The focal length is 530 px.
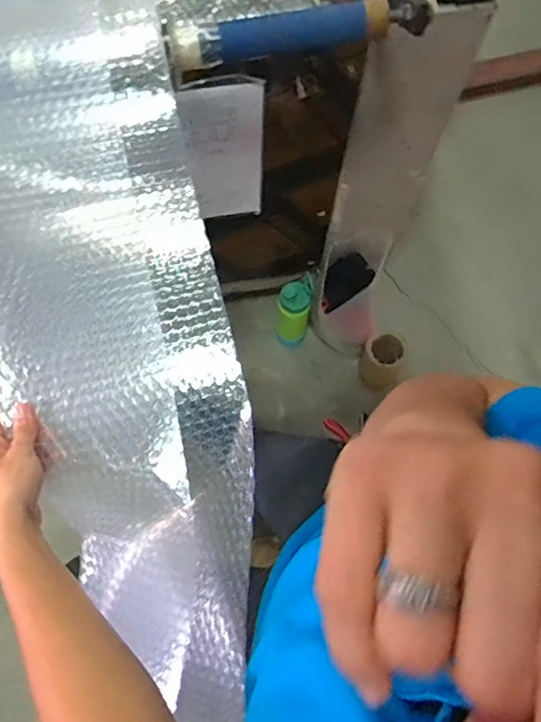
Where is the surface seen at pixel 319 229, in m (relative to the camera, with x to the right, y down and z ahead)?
(0.099, -0.268, 1.074)

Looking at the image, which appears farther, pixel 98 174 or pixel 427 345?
pixel 427 345

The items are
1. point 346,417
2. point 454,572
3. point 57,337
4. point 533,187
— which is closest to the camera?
point 454,572

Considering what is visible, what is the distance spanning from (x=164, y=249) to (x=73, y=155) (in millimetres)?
129

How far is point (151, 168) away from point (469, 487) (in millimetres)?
499

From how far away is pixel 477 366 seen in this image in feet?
4.38

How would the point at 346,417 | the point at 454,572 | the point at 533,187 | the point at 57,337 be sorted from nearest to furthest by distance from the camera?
the point at 454,572, the point at 57,337, the point at 346,417, the point at 533,187

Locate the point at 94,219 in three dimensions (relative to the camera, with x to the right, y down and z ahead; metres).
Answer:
(-0.179, -0.143, 0.534)

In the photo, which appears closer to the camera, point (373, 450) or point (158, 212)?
point (373, 450)

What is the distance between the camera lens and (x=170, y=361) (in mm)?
504

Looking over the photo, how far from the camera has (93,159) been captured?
1.729 ft

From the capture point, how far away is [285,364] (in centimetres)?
130.9

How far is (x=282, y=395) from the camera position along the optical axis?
1277mm

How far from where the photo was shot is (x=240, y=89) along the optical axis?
712 mm

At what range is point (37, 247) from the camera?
521 millimetres

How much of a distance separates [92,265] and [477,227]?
4.253 feet

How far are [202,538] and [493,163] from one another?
1.53 metres

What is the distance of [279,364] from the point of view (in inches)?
51.27

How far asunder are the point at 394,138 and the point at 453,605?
3.033ft

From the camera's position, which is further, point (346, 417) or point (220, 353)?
point (346, 417)

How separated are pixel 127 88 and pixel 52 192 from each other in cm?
12.5

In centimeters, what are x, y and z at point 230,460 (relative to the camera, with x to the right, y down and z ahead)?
(-3.9, 9.7, 51.4)

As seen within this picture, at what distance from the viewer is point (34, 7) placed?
56.0 centimetres
